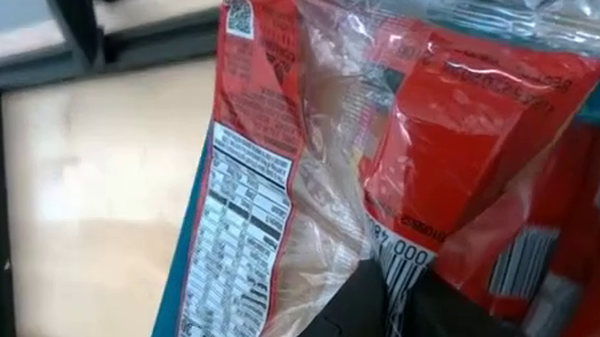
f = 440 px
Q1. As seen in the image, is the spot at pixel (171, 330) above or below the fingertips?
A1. The spot at pixel (171, 330) appears below the fingertips in the image.

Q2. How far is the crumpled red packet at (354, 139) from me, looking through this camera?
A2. Around 113 millimetres.

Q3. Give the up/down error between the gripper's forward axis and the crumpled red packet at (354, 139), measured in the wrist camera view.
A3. Estimate: 32 millimetres up.

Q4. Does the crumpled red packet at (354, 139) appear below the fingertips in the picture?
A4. No.

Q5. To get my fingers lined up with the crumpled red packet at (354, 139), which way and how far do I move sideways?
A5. 7 millimetres to the left, roughly.

